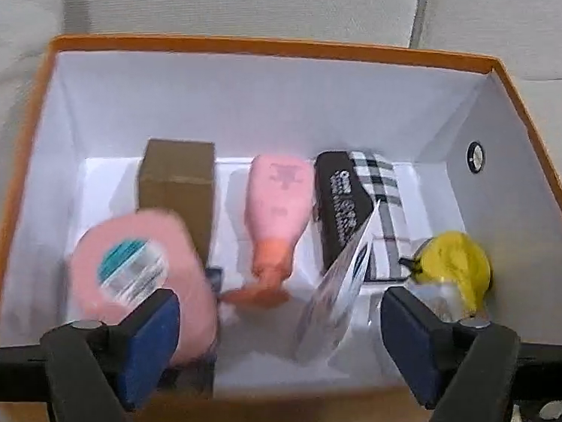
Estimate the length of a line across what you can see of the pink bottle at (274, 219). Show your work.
Real span ~ 9.6 cm
Endpoints: (255, 307), (288, 156)
Apparent span = sqrt((288 - 255)**2 + (307 - 156)**2) = 155 px
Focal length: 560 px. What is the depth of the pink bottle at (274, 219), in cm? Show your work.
Depth = focal length * real span / apparent span = 560 * 9.6 / 155 = 34.7 cm
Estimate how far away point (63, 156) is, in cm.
33.3
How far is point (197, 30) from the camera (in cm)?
46.5
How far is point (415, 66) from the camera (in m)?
0.341
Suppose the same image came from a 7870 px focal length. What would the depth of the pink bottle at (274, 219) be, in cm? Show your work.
Depth = focal length * real span / apparent span = 7870 * 9.6 / 155 = 487.4 cm
